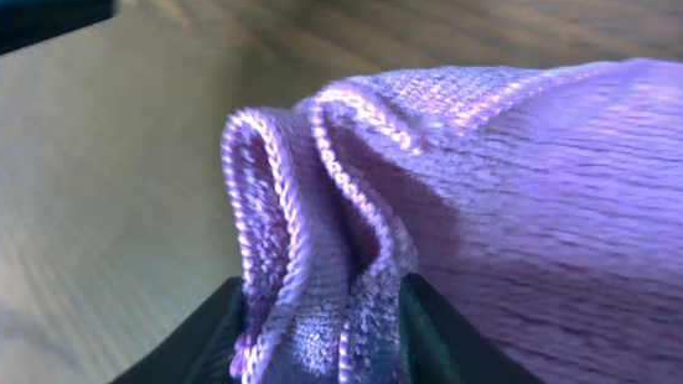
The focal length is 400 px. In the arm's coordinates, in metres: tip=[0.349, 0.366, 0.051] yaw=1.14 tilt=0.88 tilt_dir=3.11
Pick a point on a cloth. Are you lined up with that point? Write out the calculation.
Cloth: at (519, 187)
Spot straight below the gripper: (329, 307)
Offset right in the picture: about 0.049 m
Offset up in the picture: about 0.036 m
Picture right, in the arm's axes = (cos(yaw), sin(yaw)) = (cos(1.14), sin(1.14)) = (0.418, 0.909)
Picture up, in the arm's axes = (-sin(yaw), cos(yaw)) = (-0.909, 0.418)
Move = offset right * picture right + offset up * picture up = 0.049 * (0.418, 0.909) + 0.036 * (-0.909, 0.418) = (-0.012, 0.060) m
Goal = tip + move = (0.349, 0.366) + (-0.012, 0.060) = (0.337, 0.426) m
Distance to move = sqrt((-0.012)^2 + 0.060^2) = 0.061 m
Lined up (within 0.02 m)? 0.061 >= 0.02, so no
